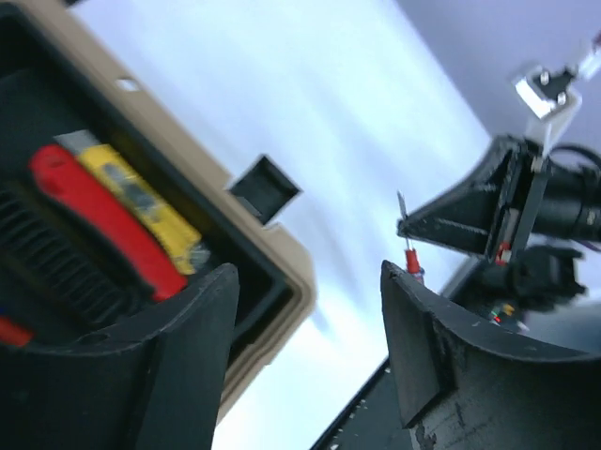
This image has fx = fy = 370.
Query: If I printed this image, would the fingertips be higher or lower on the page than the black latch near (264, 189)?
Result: lower
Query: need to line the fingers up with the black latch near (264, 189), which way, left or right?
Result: left
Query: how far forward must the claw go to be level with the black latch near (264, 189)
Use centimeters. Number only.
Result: 16.2
